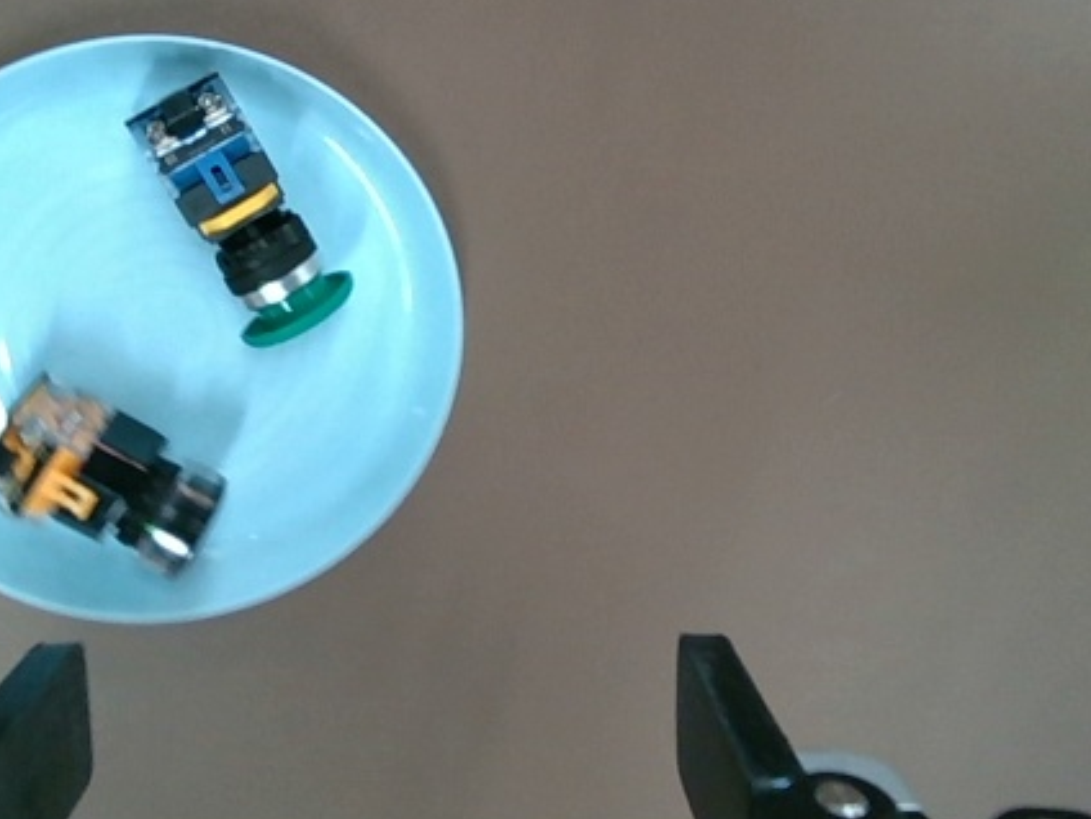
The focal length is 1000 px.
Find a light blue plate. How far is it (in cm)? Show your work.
Pixel: (16, 245)
Edges: (145, 37), (145, 621)
Size in pixels = 621 - 37 = 584 px
Actual size: about 18.5 cm
Distance from the camera = focal length * actual size / size in pixels = 1000 * 18.5 / 584 = 31.7 cm
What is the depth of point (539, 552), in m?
0.378
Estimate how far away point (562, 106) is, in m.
0.340
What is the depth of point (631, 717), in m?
0.408
